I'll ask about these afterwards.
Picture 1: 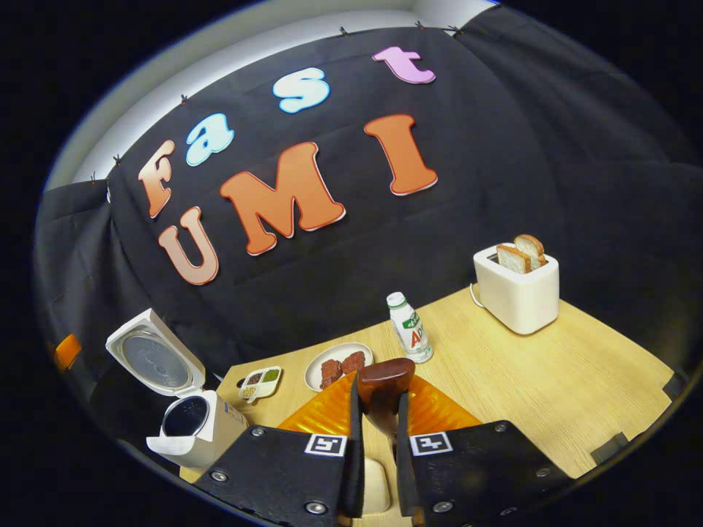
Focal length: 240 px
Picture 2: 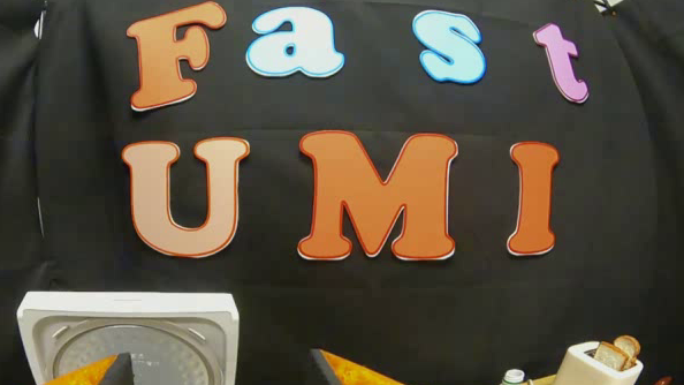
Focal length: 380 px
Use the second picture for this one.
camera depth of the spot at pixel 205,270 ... 0.787 m
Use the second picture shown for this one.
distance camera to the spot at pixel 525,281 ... 0.843 m
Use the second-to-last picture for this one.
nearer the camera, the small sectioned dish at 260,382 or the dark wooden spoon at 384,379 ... the dark wooden spoon
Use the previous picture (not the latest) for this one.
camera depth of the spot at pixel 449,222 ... 0.728 m
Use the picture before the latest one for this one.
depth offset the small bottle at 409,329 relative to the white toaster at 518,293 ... 0.093 m
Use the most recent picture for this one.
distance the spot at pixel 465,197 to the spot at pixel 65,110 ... 1.083 m
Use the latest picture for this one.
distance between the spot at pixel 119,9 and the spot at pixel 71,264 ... 0.876 m
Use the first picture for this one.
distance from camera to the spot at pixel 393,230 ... 0.749 m
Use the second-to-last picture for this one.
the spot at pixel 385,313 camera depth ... 0.841 m
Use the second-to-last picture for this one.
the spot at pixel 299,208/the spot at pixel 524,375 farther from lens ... the spot at pixel 299,208
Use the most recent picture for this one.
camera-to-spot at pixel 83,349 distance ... 0.269 m
